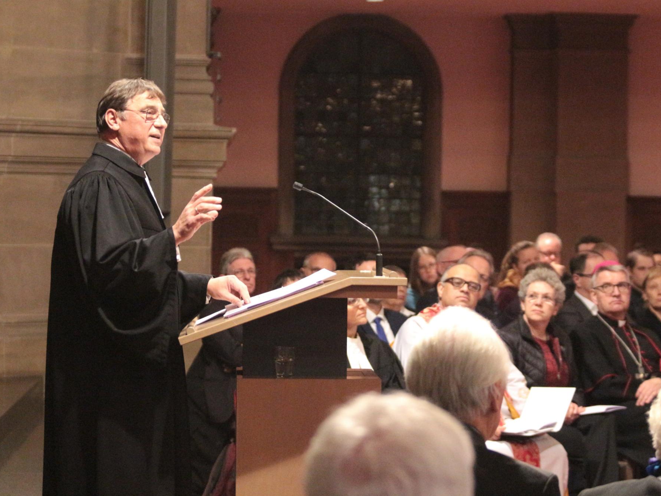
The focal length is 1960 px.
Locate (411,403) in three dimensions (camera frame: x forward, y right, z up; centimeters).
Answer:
(267, 11, -21)

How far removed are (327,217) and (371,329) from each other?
17413 mm

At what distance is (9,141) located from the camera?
11.9m

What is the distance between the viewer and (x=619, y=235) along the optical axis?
2793 centimetres

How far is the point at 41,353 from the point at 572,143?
55.2 feet

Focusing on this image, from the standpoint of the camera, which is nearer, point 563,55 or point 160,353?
point 160,353

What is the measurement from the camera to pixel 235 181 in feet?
92.9

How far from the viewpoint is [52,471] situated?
6.12 m

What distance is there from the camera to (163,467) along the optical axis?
6.12 metres

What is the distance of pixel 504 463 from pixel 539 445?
524 cm

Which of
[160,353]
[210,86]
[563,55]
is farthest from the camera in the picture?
[563,55]

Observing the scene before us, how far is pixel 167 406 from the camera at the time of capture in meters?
6.11

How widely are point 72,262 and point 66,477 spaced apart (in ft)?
2.16

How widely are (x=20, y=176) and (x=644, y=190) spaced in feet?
59.6

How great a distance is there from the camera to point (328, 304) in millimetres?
6460

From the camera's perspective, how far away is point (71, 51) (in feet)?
40.0

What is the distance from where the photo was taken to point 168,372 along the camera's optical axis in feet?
20.0

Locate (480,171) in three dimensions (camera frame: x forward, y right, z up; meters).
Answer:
(28.93, 2.21, 1.13)

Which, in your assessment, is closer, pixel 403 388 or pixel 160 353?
pixel 160 353

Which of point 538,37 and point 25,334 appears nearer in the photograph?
point 25,334

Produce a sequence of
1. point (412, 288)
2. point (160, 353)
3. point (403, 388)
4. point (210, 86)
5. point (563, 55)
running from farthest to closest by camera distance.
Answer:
point (563, 55)
point (412, 288)
point (210, 86)
point (403, 388)
point (160, 353)

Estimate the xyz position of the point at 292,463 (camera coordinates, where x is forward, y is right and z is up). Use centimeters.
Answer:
(625, -12, -69)

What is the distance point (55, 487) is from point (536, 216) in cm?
2242
